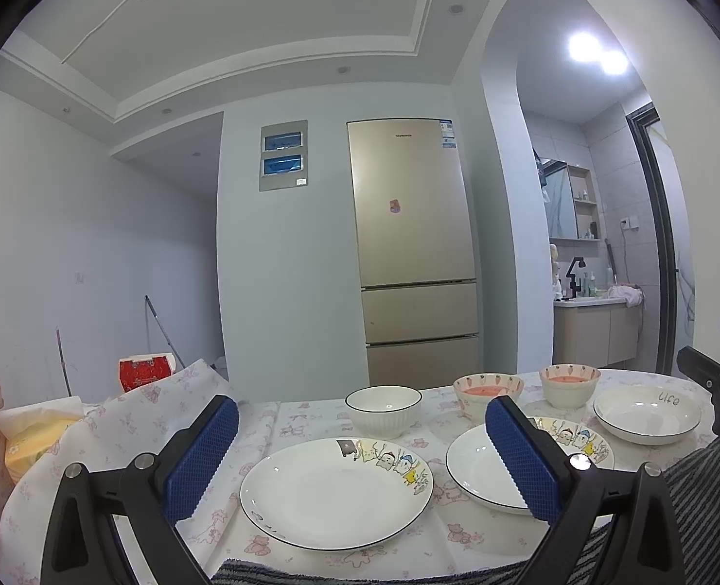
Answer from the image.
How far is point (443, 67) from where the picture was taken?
~1.6 metres
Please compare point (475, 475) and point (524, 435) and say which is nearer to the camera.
point (524, 435)
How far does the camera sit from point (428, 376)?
~1.3 metres
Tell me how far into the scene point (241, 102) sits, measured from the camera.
~1.8 metres
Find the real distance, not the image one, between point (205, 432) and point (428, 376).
~1.3 metres
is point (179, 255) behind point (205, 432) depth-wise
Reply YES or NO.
YES
